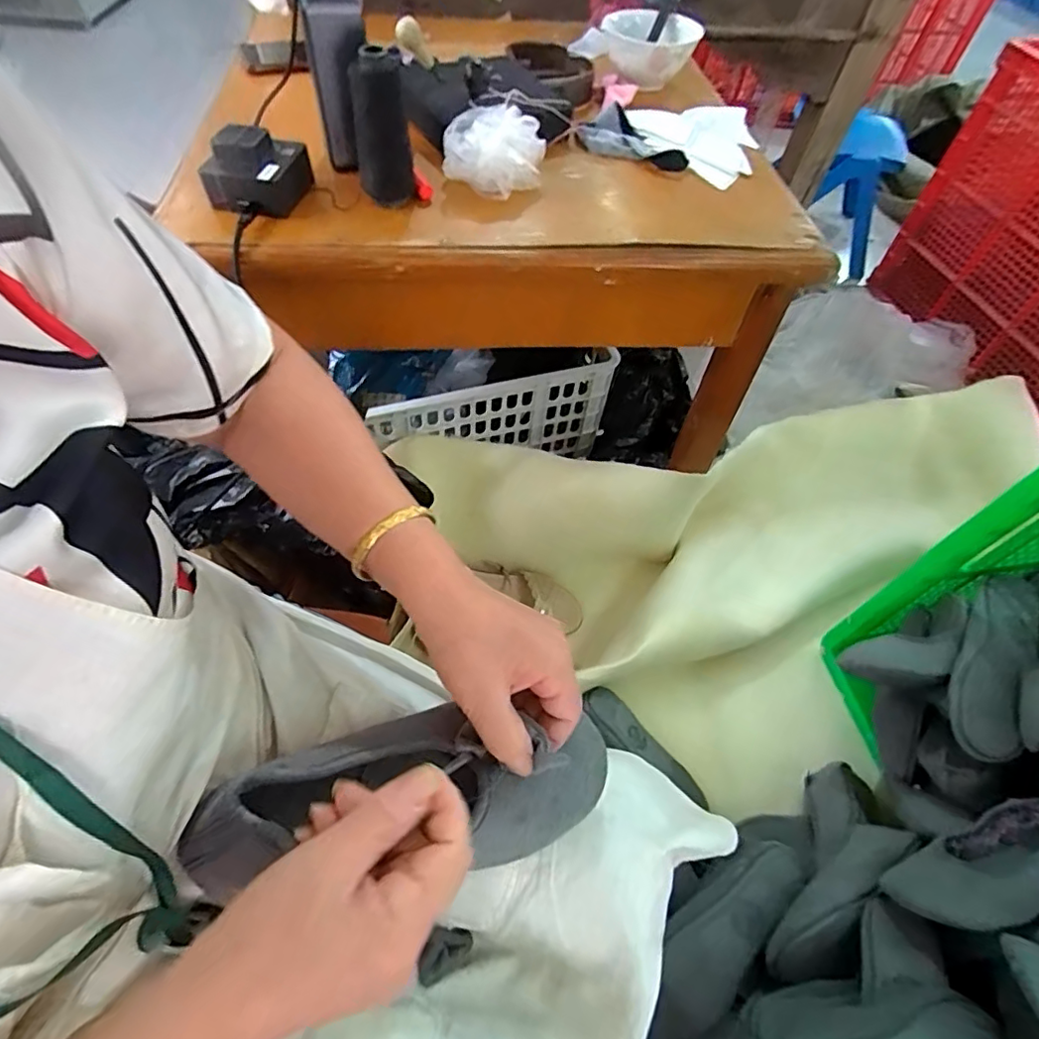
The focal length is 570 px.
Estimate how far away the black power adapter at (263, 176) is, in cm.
49.9
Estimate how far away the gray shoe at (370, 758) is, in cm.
32.9
